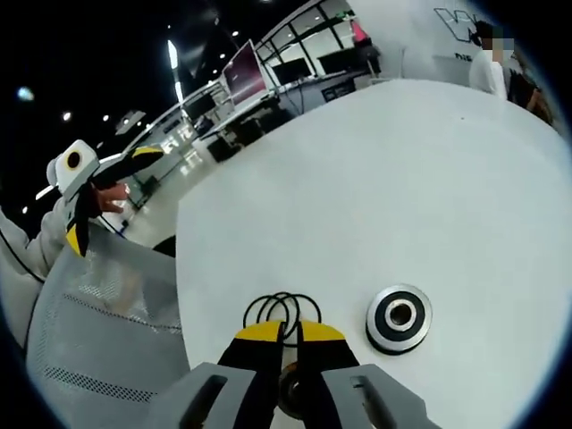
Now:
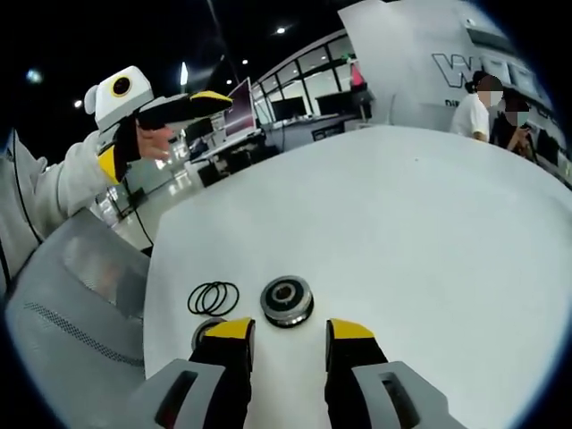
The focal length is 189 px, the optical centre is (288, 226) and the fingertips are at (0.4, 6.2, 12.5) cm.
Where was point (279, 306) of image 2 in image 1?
[395, 335]
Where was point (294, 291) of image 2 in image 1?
[412, 313]
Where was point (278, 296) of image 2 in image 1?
[392, 321]
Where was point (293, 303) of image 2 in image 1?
[413, 332]
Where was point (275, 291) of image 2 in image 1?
[385, 315]
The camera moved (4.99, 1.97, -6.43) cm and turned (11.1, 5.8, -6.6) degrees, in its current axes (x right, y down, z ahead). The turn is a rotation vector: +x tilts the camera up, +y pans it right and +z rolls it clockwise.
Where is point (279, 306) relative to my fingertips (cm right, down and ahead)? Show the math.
Same point in image 1: (395, 335)
Lens distortion: too large to triangulate
Depth by eye ≈ 13.5 cm
Right of the camera ≈ -0.7 cm
Down from the camera ≈ 6.1 cm
From the fingertips = (right, down, depth) - fingertips = (-0.7, 6.1, 13.5) - (0.4, 6.2, 12.5) = (-1.1, -0.1, 1.0) cm
Between the fingers? maybe
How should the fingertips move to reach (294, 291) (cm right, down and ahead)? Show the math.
Same point in image 1: (412, 313)
Lens distortion: too large to triangulate
Depth by eye ≈ 14.2 cm
Right of the camera ≈ 0.5 cm
Down from the camera ≈ 5.1 cm
From the fingertips = (right, down, depth) - fingertips = (0.5, 5.1, 14.2) - (0.4, 6.2, 12.5) = (0.1, -1.1, 1.7) cm
Between the fingers? no
